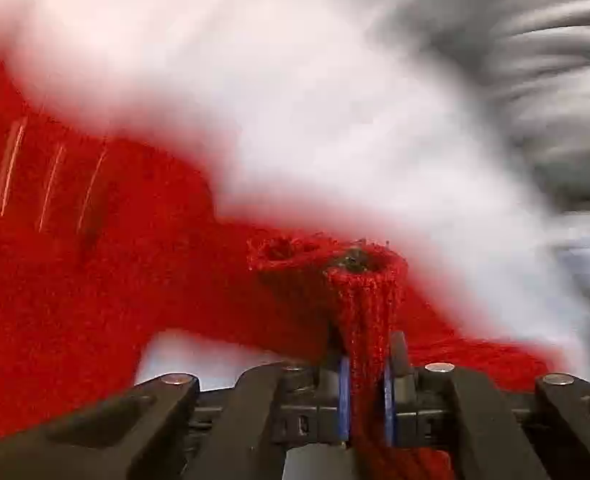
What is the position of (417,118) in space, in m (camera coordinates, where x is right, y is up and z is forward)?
(0.117, 0.118, 0.504)

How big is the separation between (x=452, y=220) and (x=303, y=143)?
134 millimetres

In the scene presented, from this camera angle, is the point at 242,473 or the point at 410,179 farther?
the point at 410,179

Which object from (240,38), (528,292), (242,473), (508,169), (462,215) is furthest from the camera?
(240,38)

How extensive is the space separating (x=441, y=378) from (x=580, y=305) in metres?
0.29

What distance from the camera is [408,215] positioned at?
1.282 feet

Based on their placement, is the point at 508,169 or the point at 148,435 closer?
the point at 148,435

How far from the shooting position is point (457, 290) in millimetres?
342

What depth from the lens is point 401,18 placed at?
605 mm

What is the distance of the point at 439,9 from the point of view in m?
0.53

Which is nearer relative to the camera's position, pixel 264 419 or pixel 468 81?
pixel 264 419

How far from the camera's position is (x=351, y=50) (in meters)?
0.60

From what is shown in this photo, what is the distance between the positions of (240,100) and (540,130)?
0.845 ft

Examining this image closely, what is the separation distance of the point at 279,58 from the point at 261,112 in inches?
4.69

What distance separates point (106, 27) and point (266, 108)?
219mm

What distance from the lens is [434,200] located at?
0.41m

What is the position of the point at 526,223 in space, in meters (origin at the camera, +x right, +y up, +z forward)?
(0.188, 0.012, 0.411)

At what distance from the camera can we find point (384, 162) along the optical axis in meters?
0.44

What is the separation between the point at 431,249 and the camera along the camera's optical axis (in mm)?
367

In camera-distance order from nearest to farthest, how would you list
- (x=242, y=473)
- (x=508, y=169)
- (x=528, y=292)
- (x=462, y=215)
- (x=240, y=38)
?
1. (x=242, y=473)
2. (x=528, y=292)
3. (x=462, y=215)
4. (x=508, y=169)
5. (x=240, y=38)

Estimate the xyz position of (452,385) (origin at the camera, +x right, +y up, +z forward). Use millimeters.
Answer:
(28, -27, 94)

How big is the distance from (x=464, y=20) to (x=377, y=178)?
0.23 meters

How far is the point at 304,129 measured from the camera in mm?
452
